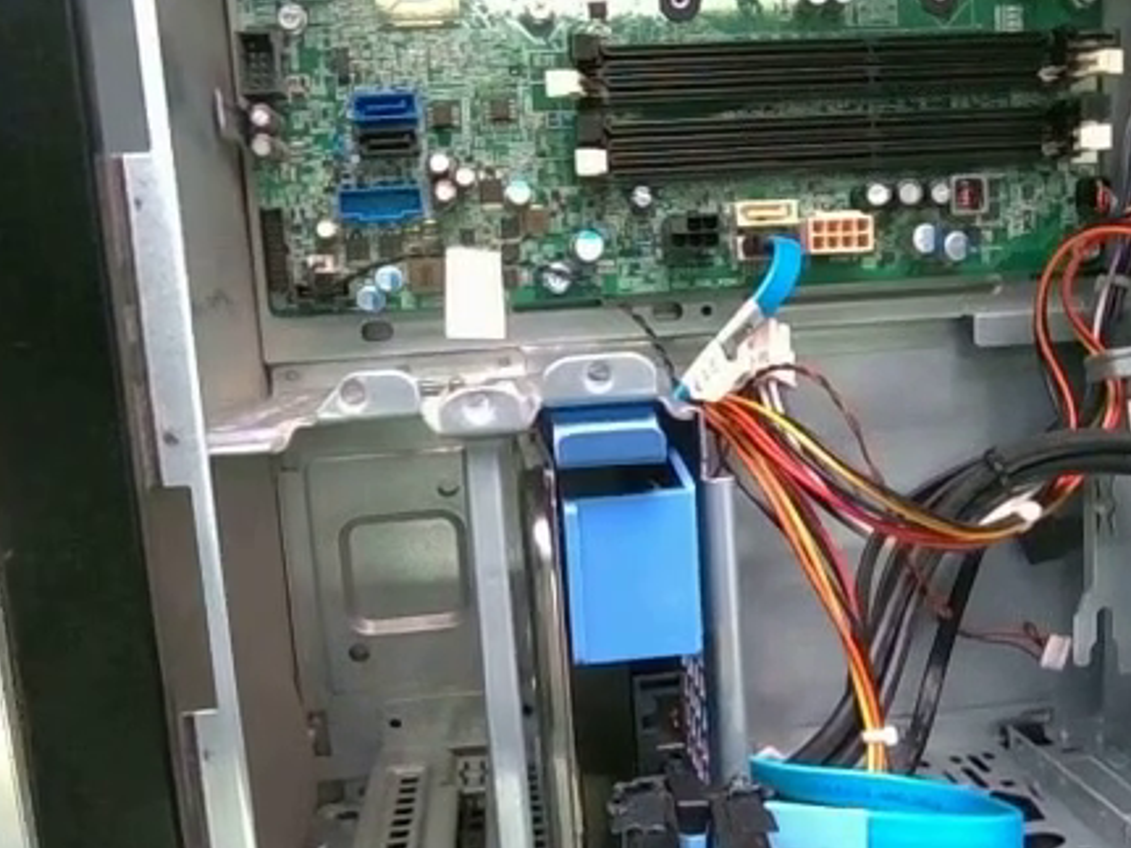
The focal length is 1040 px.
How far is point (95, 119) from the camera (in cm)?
13.3
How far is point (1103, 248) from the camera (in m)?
0.310
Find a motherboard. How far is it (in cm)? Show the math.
Position in the image: (620, 51)
Edges: (237, 64), (1102, 44)
Span in the image = √((1102 − 237)² + (64 − 44)²) = 865 px
Actual span ≈ 23.9 cm
Distance = focal length × actual span / span in the image = 1040 × 23.9 / 865 = 28.7 cm
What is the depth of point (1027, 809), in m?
0.295
